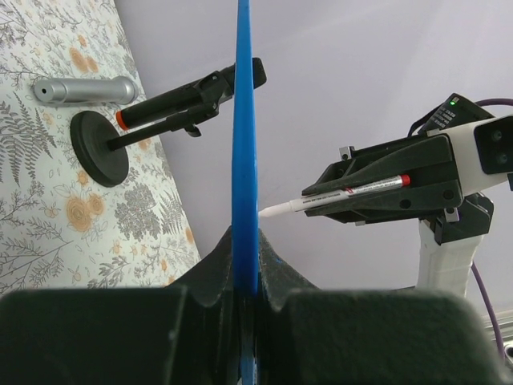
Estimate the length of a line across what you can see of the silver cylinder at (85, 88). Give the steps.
Real size ~ 3.0 cm
Opposite edges: (85, 79), (85, 101)
Apparent size = 101 - 79 = 22 px
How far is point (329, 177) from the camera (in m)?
0.29
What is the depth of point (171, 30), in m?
0.76
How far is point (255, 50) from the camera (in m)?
0.74
